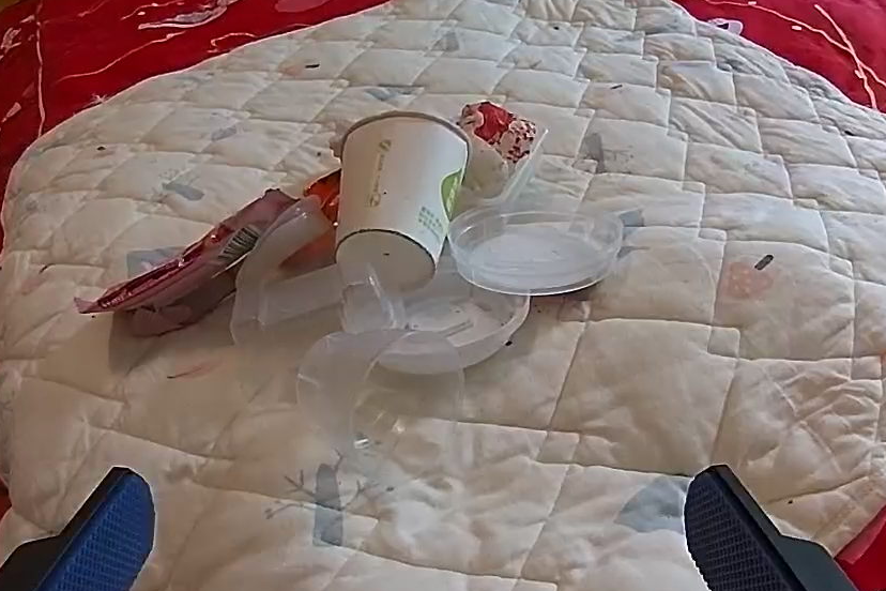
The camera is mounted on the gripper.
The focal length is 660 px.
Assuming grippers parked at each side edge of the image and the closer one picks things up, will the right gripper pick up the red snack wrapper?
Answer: No
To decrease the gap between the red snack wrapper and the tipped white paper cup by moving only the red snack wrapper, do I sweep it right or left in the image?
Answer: Right
